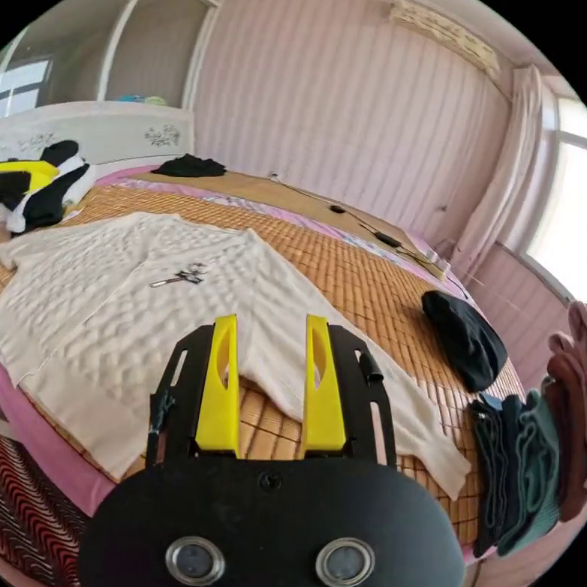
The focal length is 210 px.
How far off is the spot at (422,157) from whoever took this picture, in cm? Digits only. Answer: 160.3
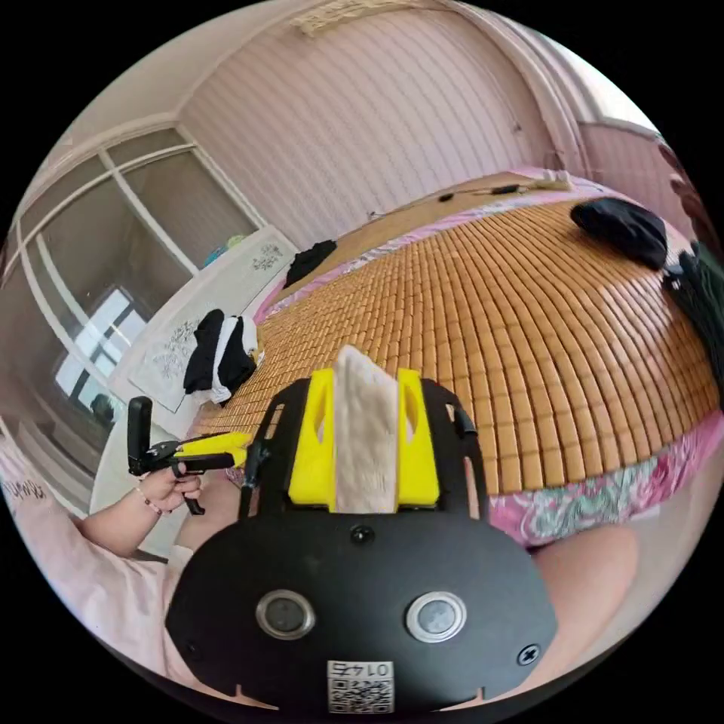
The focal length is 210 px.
How far off is the spot at (349,321) from whoever took this picture, in cm? Digits only. Answer: 66.7
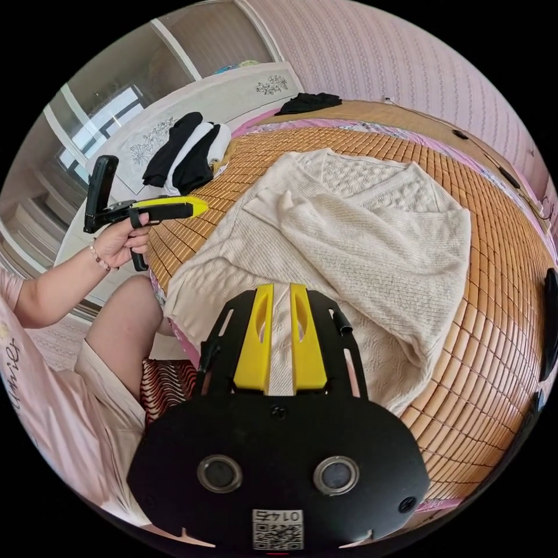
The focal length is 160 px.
How far off is the spot at (293,138) from whoever took this picture, in cm? Digits only. Answer: 56.4
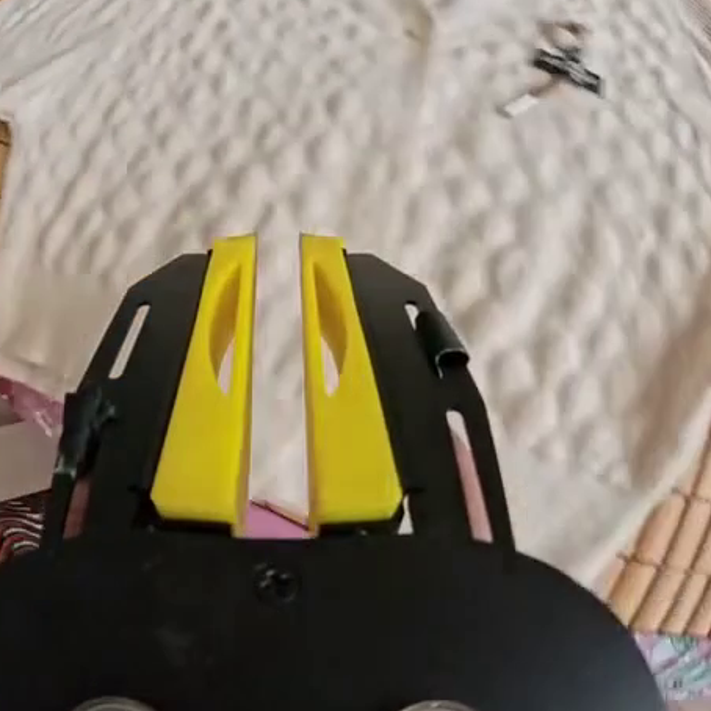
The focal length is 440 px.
How far off is the spot at (47,144) from whoever took this picture, in cm? Digits only. Answer: 28.3
